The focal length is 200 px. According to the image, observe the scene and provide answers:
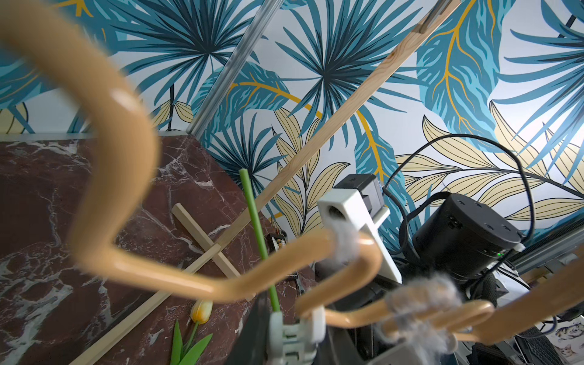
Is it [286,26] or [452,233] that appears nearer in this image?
[452,233]

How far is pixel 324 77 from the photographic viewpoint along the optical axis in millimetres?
640

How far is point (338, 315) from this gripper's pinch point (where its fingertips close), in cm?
2.7

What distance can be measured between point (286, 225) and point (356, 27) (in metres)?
0.646

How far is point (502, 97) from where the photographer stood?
52.6 cm

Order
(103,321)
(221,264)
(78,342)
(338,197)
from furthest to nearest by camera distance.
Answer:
1. (221,264)
2. (103,321)
3. (78,342)
4. (338,197)

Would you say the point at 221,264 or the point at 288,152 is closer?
the point at 221,264

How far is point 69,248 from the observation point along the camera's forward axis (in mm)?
316

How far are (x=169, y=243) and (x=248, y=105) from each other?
0.493 meters

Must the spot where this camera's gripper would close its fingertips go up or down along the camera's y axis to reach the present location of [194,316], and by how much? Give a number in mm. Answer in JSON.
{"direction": "down", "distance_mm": 173}

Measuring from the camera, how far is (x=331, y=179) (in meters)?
0.705

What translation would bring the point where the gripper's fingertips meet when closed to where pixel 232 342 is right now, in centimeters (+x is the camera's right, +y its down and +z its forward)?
(-11.5, 24.2, 30.0)

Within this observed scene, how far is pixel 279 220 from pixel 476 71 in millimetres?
720

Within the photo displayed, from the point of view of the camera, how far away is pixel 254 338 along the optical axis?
6.5 centimetres

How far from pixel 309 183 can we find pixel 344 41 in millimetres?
425

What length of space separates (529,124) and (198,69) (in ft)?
3.001

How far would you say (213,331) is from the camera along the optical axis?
385mm

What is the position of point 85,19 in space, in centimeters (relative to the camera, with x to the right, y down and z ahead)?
(-35.2, -26.0, 34.9)

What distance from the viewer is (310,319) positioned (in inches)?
2.97

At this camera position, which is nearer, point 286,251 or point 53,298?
point 286,251

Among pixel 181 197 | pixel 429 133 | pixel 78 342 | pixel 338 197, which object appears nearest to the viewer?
pixel 338 197

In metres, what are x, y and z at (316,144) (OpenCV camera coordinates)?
(0.044, -0.060, 0.357)

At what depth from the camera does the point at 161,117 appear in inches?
25.16

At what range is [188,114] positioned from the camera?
72.8 centimetres

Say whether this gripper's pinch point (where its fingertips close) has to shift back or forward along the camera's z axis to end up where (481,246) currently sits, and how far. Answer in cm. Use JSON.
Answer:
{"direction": "forward", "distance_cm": 7.5}

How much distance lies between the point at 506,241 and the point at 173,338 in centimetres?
44.7

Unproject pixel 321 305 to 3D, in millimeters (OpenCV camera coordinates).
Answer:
(12, 45, 79)
